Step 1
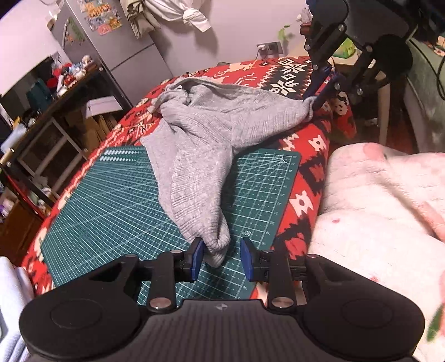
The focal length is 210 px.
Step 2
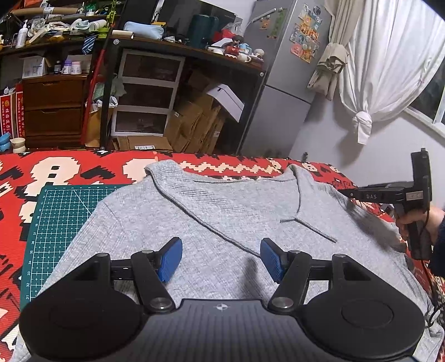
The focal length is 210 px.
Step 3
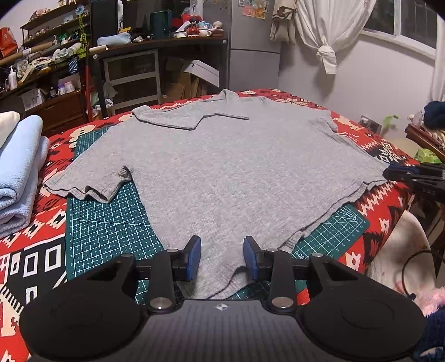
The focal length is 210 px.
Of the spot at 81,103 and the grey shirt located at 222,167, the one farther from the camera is the spot at 81,103.
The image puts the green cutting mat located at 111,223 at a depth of 19 cm.
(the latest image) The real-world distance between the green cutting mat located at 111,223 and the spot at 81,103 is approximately 149 cm.
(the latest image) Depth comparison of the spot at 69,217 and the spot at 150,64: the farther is the spot at 150,64.
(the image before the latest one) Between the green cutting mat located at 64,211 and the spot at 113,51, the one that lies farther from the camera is the spot at 113,51.
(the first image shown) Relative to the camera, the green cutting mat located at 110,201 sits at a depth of 30 cm.
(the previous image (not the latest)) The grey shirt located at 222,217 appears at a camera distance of 21 cm.
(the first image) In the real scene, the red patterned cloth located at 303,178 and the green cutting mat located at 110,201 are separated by 28 cm, point to point.
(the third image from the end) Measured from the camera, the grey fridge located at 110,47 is 108 cm away.
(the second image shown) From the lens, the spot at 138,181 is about 24 cm away.
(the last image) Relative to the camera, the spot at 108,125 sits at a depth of 40 cm.
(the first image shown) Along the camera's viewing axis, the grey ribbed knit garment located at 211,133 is 25 cm out.
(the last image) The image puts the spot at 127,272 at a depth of 8 cm.
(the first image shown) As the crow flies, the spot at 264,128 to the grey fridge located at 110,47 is 158 cm.
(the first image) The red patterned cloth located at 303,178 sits 19 cm from the camera.
